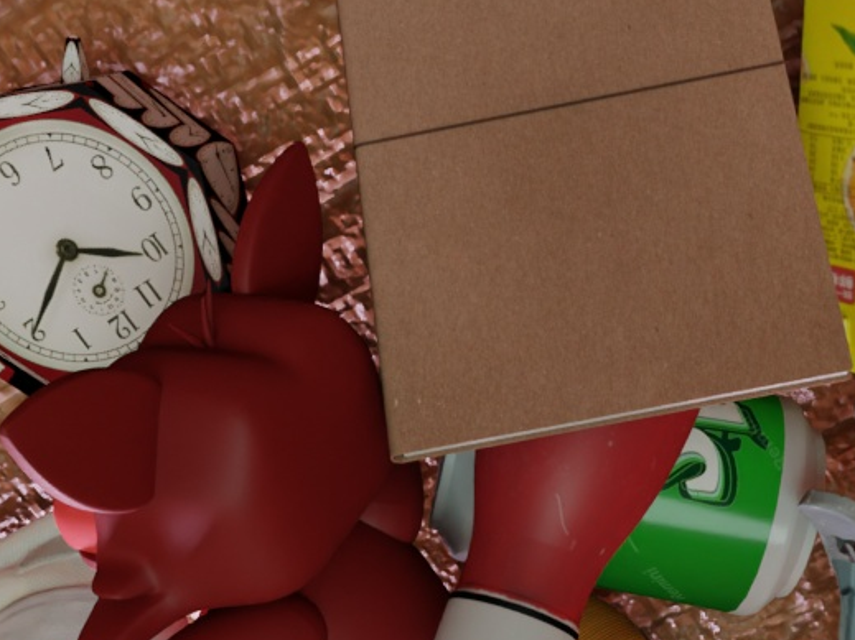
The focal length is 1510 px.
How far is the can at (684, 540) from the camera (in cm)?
58.3
